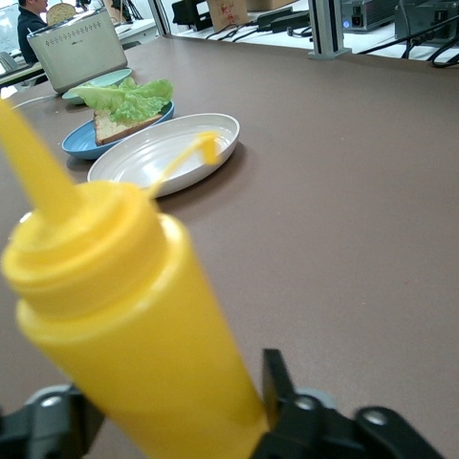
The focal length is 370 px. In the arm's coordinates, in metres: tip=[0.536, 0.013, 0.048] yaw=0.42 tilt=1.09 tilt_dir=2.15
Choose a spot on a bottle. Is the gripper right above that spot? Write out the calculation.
Bottle: pixel (125, 316)
Going straight down, the gripper lands at: (222, 422)
Offset right in the picture ~ 0.015 m (measured parallel to the ground, though from here the point appears left of the landing spot)
Offset up in the picture ~ -0.046 m (measured parallel to the ground, though from here the point appears above the landing spot)
Picture right, in the arm's axes = (cos(yaw), sin(yaw)) = (cos(0.42), sin(0.42)) = (0.913, 0.408)
Picture up, in the arm's axes = (-sin(yaw), cos(yaw)) = (-0.408, 0.913)
Move = offset right * picture right + offset up * picture up = 0.015 * (0.913, 0.408) + (-0.046) * (-0.408, 0.913) = (0.032, -0.036) m
Goal = tip + move = (0.536, 0.013) + (0.032, -0.036) = (0.568, -0.023) m
Length of the move = sqrt(0.032**2 + (-0.036)**2) = 0.048 m
Lined up (within 0.02 m)? 0.048 >= 0.02, so no
